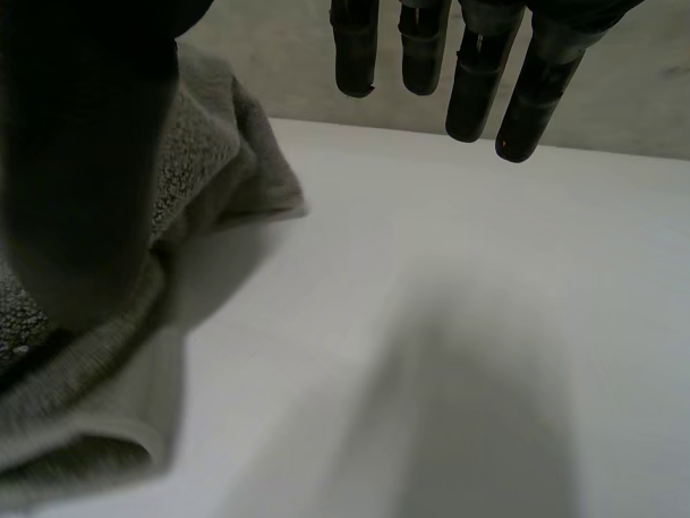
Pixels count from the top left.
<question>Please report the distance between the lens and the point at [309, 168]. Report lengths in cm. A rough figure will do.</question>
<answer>roughly 57 cm</answer>
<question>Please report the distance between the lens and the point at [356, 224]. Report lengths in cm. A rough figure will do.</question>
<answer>roughly 42 cm</answer>
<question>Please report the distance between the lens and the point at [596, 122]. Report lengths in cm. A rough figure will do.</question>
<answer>roughly 62 cm</answer>
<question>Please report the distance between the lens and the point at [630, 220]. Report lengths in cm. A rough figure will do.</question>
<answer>roughly 40 cm</answer>
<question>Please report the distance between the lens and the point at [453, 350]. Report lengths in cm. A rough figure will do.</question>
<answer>roughly 28 cm</answer>
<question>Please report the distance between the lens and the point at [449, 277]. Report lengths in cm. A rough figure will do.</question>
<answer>roughly 34 cm</answer>
